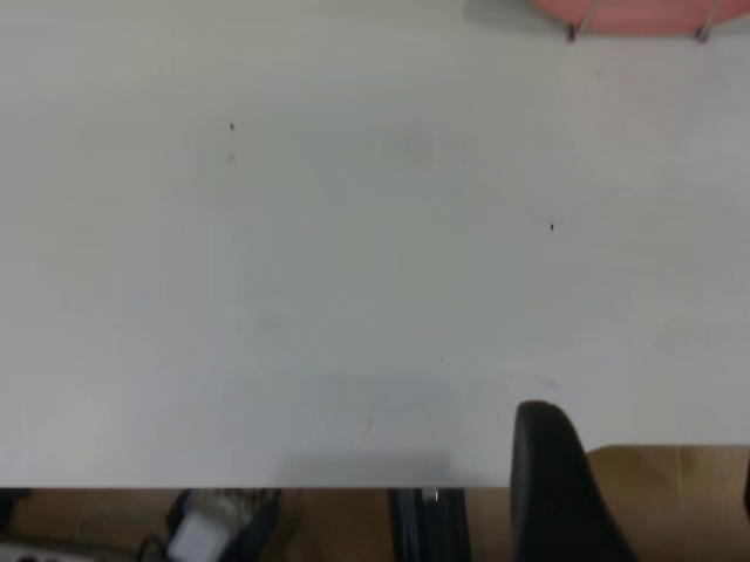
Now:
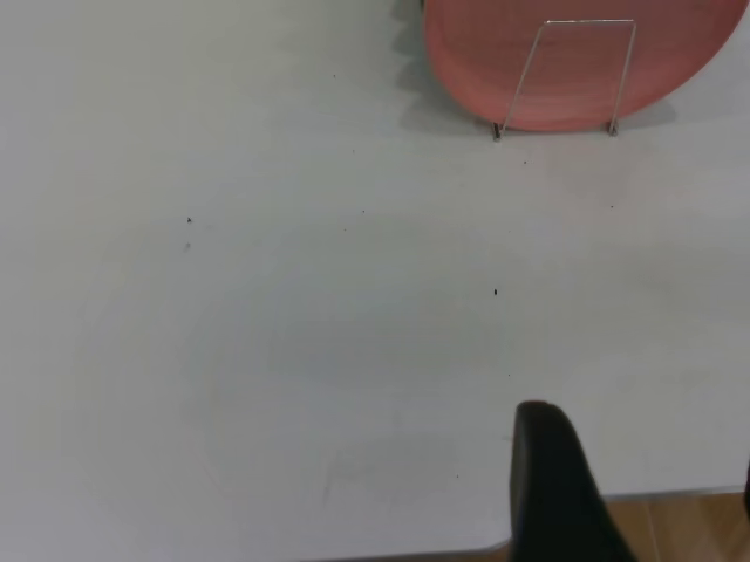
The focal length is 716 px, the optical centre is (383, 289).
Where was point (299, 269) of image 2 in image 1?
[348, 187]
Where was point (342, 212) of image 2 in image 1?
[396, 122]
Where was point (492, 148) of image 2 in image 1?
[565, 51]
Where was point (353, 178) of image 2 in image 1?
[409, 82]
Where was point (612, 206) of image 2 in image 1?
[690, 130]
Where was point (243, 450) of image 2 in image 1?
[290, 373]
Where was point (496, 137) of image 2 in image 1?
[570, 39]
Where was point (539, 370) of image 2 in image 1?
[589, 311]
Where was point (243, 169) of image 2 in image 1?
[290, 65]
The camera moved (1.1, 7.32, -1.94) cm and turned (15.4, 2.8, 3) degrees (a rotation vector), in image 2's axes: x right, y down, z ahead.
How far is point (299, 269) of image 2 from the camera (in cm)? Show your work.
Same point in image 1: (348, 187)
Lens distortion: small
Corrected for the turn = (348, 187) rotated by (-15.4, -2.8, -3) degrees = (312, 383)
Parallax in y = 383 - 269 = 114 px
Pixels from centre = 383 - 289 = 94 px
Depth = (focal length * move down - pixels from centre * move ahead) / parallax = (716 * 7.32 - 94 * (-1.94)) / 114 = (5241.12 - (-182.36)) / 114 = 5423.48 / 114 = 47.6 cm
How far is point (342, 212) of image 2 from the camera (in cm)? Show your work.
Same point in image 1: (396, 122)
Lens distortion: small
Corrected for the turn = (396, 122) rotated by (-15.4, -2.8, -3) degrees = (357, 318)
Parallax in y = 318 - 212 = 106 px
Pixels from centre = 318 - 289 = 29 px
Depth = (focal length * move down - pixels from centre * move ahead) / parallax = (716 * 7.32 - 29 * (-1.94)) / 106 = (5241.12 - (-56.26)) / 106 = 5297.38 / 106 = 50.0 cm
